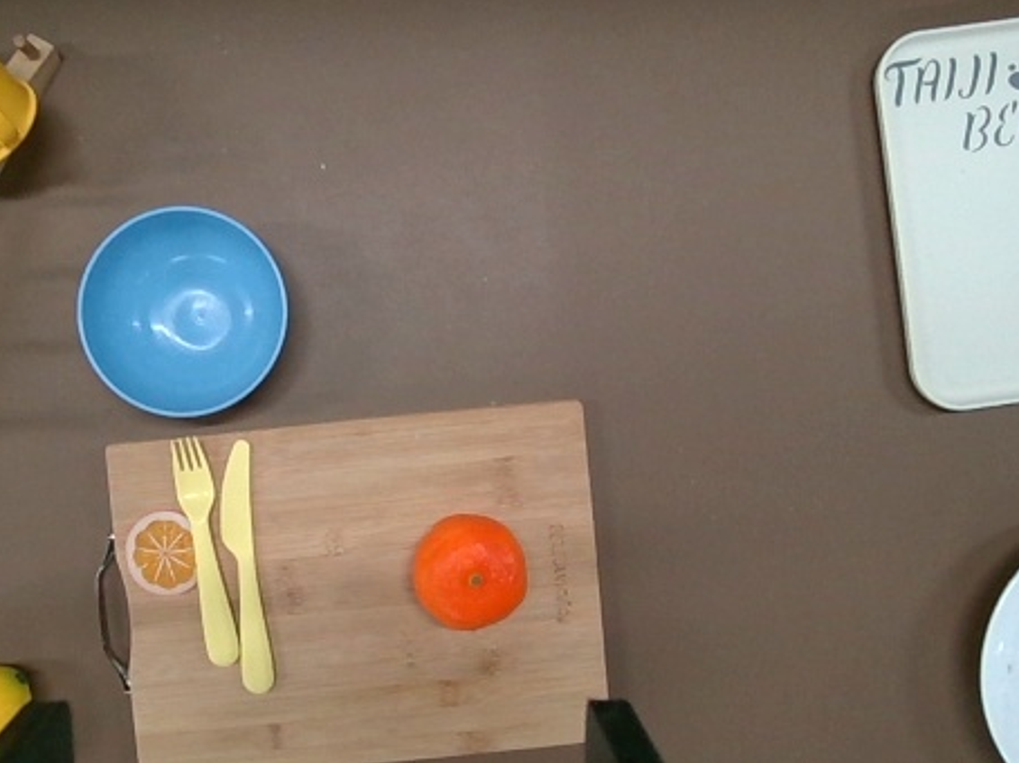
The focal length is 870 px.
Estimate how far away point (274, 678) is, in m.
0.598
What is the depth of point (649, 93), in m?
0.607
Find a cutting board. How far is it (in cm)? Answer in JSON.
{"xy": [375, 683], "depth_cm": 59.9}
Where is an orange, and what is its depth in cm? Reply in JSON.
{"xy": [472, 573], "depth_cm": 54.1}
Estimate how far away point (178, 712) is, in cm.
59.9
